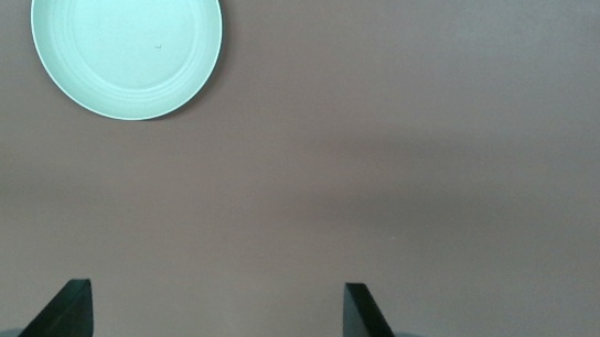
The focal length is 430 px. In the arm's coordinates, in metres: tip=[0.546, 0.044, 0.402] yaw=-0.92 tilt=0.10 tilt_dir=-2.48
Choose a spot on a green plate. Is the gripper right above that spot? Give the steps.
Green plate: pixel (128, 22)
Spot straight below the gripper: (238, 115)
Error right in the image: about -0.133 m
Error up in the image: about 0.120 m
Image right, in the arm's axes = (cos(yaw), sin(yaw)) = (cos(-0.92), sin(-0.92)) = (0.606, -0.796)
Image up, in the arm's axes = (-sin(yaw), cos(yaw)) = (0.796, 0.606)
Move = error right * image right + error up * image up = -0.133 * (0.606, -0.796) + 0.120 * (0.796, 0.606) = (0.015, 0.179) m
Goal = tip + move = (0.546, 0.044) + (0.015, 0.179) = (0.561, 0.223) m
Length of the move = sqrt(0.015^2 + 0.179^2) = 0.180 m
Lined up (within 0.02 m)? 0.180 >= 0.02, so no
